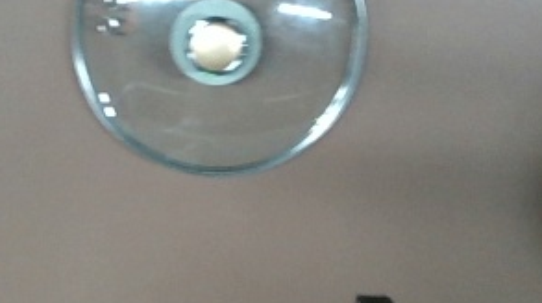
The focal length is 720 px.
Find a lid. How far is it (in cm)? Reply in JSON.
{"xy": [145, 74], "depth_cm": 60.3}
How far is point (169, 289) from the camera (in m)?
0.632
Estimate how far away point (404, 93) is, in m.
0.600
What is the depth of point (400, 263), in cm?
62.2
